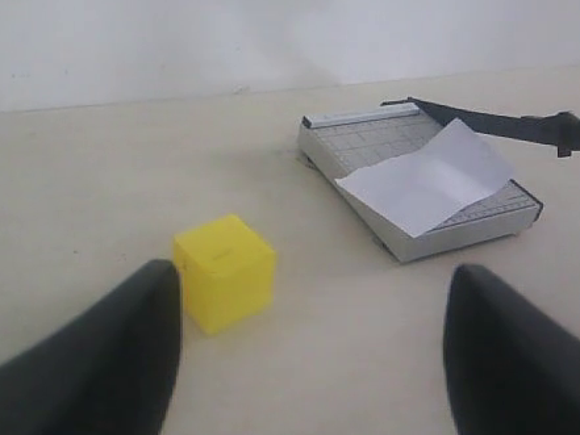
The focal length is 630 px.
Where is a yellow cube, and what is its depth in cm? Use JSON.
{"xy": [225, 264], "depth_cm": 49.6}
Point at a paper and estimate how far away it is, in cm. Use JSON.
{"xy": [418, 188], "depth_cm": 66.5}
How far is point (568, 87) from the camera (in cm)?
106.5
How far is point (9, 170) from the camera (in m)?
0.651
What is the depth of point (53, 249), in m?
0.566
